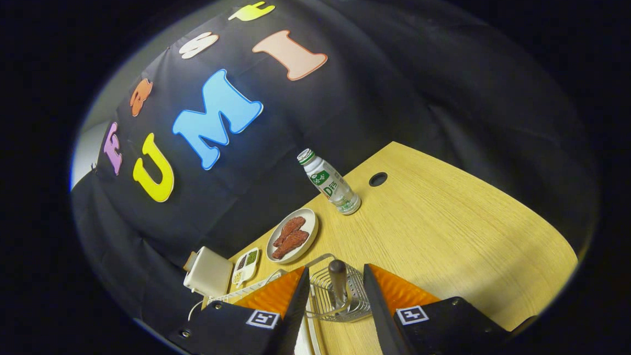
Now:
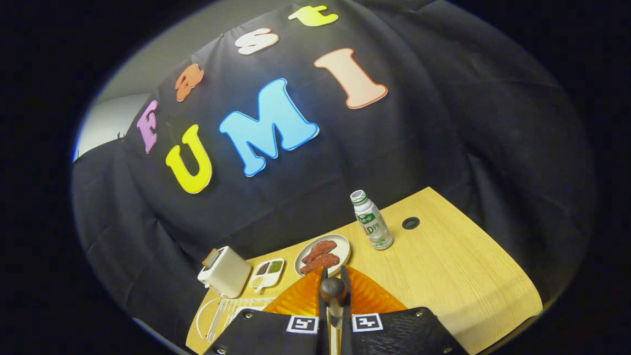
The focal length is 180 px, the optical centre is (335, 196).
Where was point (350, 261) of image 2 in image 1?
[320, 234]
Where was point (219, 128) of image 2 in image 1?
[173, 130]
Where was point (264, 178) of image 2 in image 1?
[222, 167]
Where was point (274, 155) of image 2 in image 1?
[226, 142]
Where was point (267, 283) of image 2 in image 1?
[246, 276]
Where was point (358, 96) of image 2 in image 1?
[298, 68]
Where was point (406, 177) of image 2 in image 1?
[366, 138]
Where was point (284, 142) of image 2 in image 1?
[232, 126]
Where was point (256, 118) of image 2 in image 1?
[203, 111]
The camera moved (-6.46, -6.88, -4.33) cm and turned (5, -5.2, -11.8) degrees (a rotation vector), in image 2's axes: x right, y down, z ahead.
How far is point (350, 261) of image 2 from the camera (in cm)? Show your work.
Same point in image 1: (320, 234)
Lens distortion: too large to triangulate
Depth ≈ 46.7 cm
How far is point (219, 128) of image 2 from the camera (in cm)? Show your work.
Same point in image 1: (173, 130)
Lens distortion: too large to triangulate
Depth ≈ 57.0 cm
